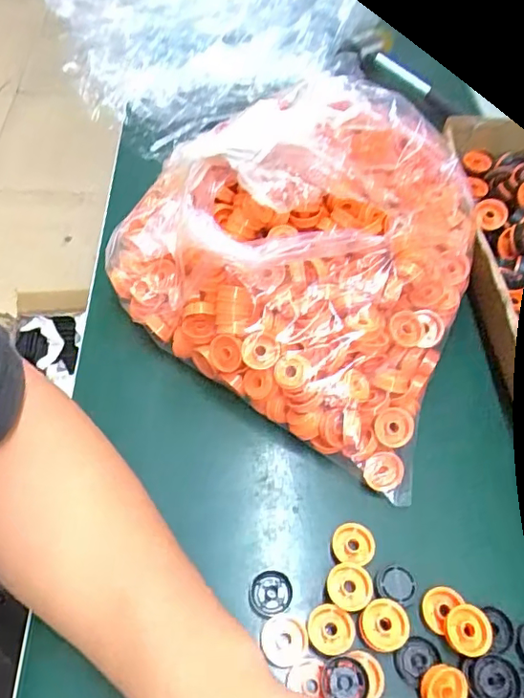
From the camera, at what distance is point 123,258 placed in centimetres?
41.1

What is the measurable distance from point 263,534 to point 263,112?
318 mm

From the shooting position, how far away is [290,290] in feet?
1.196

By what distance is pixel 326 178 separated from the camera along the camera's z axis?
0.379 metres

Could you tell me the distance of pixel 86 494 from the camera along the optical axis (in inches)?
11.72

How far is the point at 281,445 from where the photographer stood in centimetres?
38.0

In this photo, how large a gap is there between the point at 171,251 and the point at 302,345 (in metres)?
0.124

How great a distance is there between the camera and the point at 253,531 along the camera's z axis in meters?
0.349

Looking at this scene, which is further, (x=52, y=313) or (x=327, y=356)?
(x=52, y=313)

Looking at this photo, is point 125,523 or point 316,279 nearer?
point 125,523

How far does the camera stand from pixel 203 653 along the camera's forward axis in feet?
0.823

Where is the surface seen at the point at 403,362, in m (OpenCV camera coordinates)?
(0.097, 0.010, 0.377)

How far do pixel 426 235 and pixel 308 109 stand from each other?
136mm

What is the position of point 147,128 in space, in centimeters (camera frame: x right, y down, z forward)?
(-11.1, -21.5, 53.3)

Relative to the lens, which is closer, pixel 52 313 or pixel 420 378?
pixel 420 378

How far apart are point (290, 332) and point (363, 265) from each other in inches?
2.76

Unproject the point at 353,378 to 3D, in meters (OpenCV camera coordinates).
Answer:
(0.060, 0.019, 0.358)

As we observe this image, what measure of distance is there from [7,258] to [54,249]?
19.8 cm

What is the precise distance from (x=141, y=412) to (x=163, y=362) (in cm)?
5.4

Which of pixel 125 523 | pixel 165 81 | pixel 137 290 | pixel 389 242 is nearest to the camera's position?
pixel 125 523

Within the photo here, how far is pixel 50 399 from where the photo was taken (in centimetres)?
32.0

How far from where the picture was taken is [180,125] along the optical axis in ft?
1.782

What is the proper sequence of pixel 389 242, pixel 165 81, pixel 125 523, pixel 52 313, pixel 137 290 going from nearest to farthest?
1. pixel 125 523
2. pixel 389 242
3. pixel 137 290
4. pixel 165 81
5. pixel 52 313
